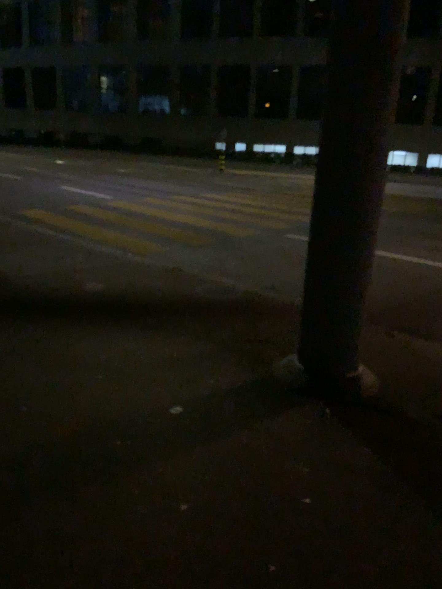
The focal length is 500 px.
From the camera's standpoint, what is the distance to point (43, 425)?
2600mm

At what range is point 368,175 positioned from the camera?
107 inches

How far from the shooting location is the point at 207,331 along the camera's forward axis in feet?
13.2

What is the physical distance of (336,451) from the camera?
2.46 meters

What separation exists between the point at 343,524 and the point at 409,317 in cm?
319

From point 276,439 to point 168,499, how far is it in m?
0.70

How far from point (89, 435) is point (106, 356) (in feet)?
3.30

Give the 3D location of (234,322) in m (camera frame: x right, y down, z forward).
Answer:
(0.13, 0.29, 4.25)

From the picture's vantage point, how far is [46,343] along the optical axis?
3.69 meters

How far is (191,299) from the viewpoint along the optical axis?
4805 mm

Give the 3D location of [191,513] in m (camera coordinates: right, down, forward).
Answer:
(-0.12, 0.92, 2.02)

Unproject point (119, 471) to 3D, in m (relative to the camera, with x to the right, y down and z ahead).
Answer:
(-0.46, 0.84, 2.26)

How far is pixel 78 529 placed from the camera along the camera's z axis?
6.28 ft

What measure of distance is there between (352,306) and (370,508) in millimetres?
1226

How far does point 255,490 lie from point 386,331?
2.56m

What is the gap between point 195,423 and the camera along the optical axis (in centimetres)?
269

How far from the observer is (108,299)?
4.72 meters

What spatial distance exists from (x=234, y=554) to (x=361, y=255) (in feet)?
5.73

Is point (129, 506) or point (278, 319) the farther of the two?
point (278, 319)
